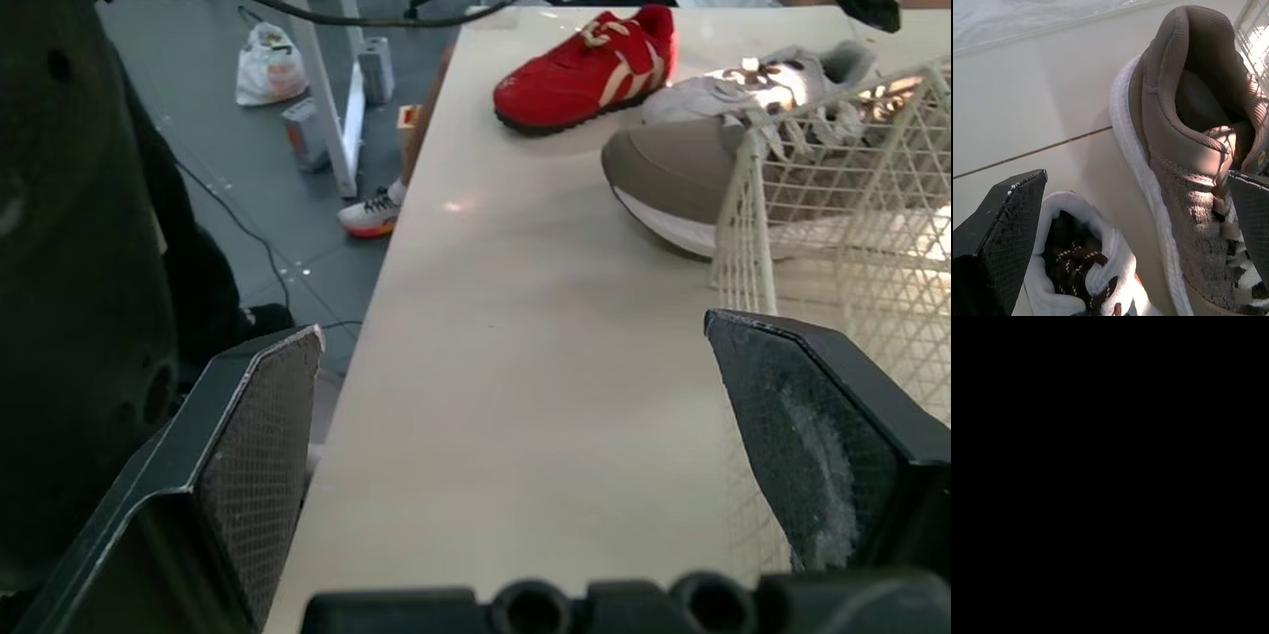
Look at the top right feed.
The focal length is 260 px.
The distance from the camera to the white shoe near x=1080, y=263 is 14.5 cm.
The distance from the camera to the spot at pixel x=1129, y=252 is 14.6 cm.
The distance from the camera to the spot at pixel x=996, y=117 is 23.3 cm.
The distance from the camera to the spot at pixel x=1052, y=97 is 24.3 cm.
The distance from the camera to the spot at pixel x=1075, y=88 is 24.7 cm.
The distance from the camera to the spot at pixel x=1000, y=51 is 25.8 cm.
